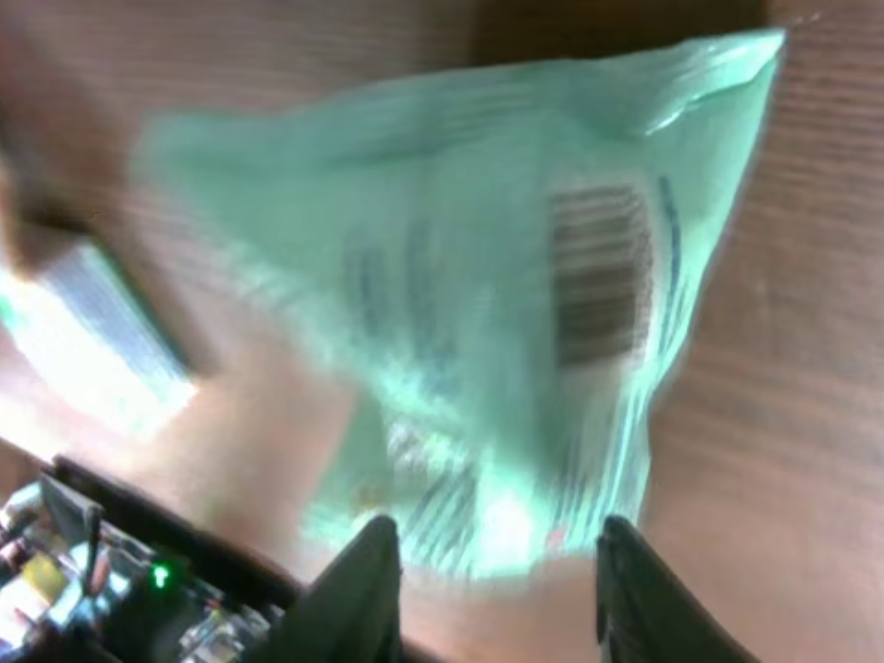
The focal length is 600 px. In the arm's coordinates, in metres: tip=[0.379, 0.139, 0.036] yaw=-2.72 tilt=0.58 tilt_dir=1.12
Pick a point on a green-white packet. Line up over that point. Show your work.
Green-white packet: at (468, 218)
Going straight down, the gripper lands at: (546, 442)
Error right in the image: about -0.019 m
Error up in the image: about 0.038 m
Image right, in the arm's axes = (cos(yaw), sin(yaw)) = (cos(-2.72), sin(-2.72)) = (-0.912, -0.409)
Image up, in the arm's axes = (-sin(yaw), cos(yaw)) = (0.409, -0.912)
Move = error right * image right + error up * image up = -0.019 * (-0.912, -0.409) + 0.038 * (0.409, -0.912) = (0.033, -0.027) m
Goal = tip + move = (0.379, 0.139) + (0.033, -0.027) = (0.412, 0.112) m
Distance to move = sqrt(0.033^2 + (-0.027)^2) = 0.043 m
Lined up already (within 0.02 m)? 0.043 >= 0.02, so no
